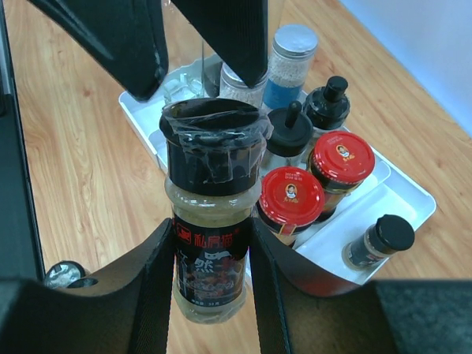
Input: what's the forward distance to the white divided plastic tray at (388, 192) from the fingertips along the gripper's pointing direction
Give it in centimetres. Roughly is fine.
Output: ~21 cm
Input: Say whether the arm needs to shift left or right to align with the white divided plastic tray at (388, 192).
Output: right
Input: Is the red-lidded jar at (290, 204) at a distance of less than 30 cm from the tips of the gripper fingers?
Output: yes
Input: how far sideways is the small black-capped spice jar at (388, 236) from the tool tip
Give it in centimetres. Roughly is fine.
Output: 18 cm to the right
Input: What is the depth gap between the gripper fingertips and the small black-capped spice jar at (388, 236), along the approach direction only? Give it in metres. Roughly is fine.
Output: ~0.09 m
